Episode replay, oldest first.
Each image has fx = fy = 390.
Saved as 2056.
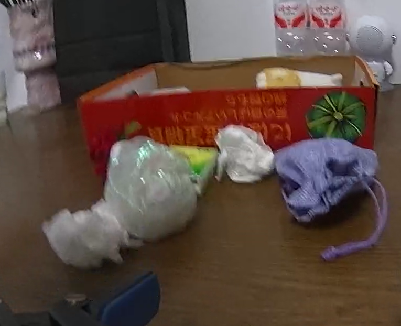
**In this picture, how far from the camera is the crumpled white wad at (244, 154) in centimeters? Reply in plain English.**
34.1 centimeters, roughly.

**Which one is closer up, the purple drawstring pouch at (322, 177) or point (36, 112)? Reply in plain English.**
Going with the purple drawstring pouch at (322, 177).

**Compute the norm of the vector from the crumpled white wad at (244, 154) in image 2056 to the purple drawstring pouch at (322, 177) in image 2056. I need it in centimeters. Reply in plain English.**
Approximately 10.7 centimeters.

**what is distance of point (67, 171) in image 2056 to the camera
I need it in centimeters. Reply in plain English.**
Roughly 43.7 centimeters.

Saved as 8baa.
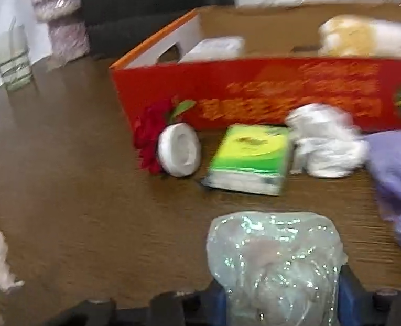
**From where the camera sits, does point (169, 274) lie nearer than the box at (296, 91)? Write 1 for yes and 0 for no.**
1

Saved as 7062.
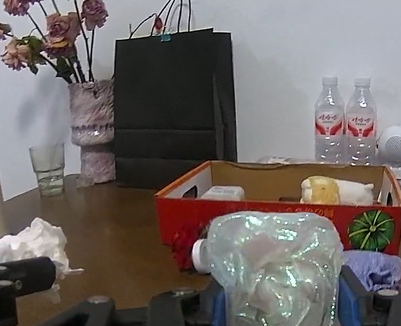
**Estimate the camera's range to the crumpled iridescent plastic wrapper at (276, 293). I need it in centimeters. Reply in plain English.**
Looks like 11.6 centimeters.

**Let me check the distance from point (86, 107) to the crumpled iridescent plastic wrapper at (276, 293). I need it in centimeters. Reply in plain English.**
approx 82.8 centimeters

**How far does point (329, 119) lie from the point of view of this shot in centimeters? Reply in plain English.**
It's roughly 73.3 centimeters from the lens.

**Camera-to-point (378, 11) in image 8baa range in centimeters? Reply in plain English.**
Roughly 43.2 centimeters from the viewpoint.

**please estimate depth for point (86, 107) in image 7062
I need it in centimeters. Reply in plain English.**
Somewhere near 87.3 centimeters.

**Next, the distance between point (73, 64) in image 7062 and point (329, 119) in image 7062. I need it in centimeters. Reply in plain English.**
Approximately 58.8 centimeters.

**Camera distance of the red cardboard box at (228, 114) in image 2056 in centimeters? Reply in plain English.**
38.7 centimeters or so.

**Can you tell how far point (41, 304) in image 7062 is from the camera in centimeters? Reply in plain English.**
Depth: 40.1 centimeters.

